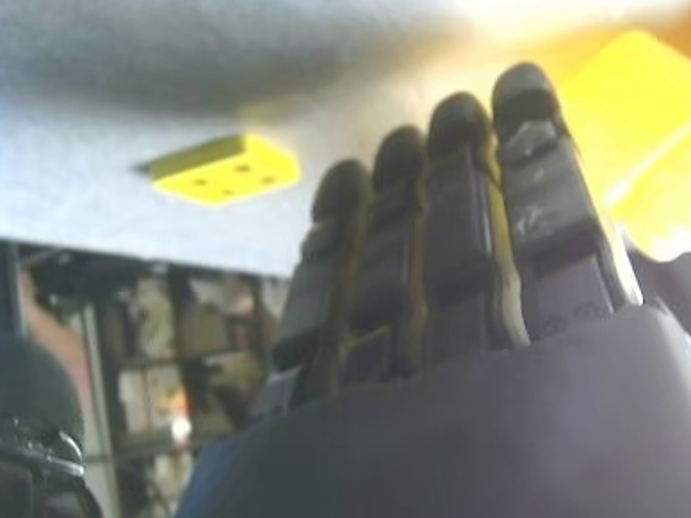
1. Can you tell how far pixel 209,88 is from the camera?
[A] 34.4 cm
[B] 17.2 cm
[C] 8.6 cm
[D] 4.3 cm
B
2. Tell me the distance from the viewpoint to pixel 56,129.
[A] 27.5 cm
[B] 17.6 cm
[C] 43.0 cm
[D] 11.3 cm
B
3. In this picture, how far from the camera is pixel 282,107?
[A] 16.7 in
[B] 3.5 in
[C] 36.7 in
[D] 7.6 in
D
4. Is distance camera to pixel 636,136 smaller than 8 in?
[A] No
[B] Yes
B
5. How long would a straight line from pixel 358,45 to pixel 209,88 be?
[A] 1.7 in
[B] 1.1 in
A
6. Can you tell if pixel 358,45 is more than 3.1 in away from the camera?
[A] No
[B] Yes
B
